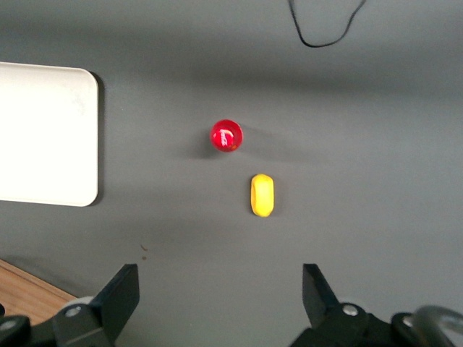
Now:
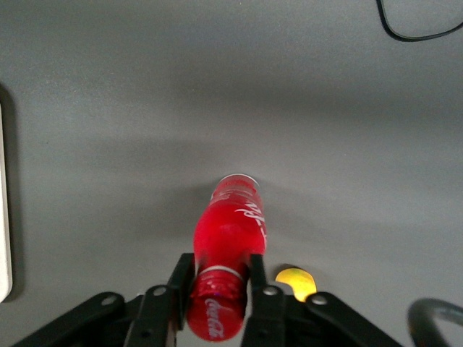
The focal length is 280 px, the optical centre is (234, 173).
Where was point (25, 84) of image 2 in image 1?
[111, 76]
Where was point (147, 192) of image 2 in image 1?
[178, 134]
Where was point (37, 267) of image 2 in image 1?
[113, 183]
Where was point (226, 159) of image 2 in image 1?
[222, 113]
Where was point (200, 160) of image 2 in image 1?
[207, 115]
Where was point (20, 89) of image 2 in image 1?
[108, 79]
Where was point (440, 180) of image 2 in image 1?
[342, 121]
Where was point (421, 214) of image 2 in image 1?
[333, 141]
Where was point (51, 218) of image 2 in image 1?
[122, 153]
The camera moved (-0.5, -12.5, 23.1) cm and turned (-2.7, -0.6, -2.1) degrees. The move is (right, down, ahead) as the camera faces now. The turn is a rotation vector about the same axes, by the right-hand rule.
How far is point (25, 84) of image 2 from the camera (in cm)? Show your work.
Same point in image 1: (111, 76)
Lens distortion: small
Corrected for the turn = (111, 76) rotated by (2.7, 0.6, 2.1) degrees = (116, 57)
Disparity in x = 116 − 25 = 91 px
Pixels from centre = 116 − 234 = -118 px
Depth = (focal length × move right − pixels from centre × move ahead) ÷ disparity = (280 × (-0.5) − (-118) × 23.1) ÷ 91 = (-140 − (-2725.8)) ÷ 91 = 2585.8 ÷ 91 = 28.4 cm
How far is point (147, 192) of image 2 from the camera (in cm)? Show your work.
Same point in image 1: (178, 134)
Lens distortion: small
Corrected for the turn = (178, 134) rotated by (2.7, 0.6, 2.1) degrees = (182, 119)
Disparity in y = 119 − 192 = -73 px
Pixels from centre = 119 − 173 = -54 px
Depth = (focal length × move down − pixels from centre × move ahead) ÷ disparity = (280 × (-12.5) − (-54) × 23.1) ÷ (-73) = (-3500 − (-1247.4)) ÷ (-73) = -2252.6 ÷ (-73) = 30.9 cm
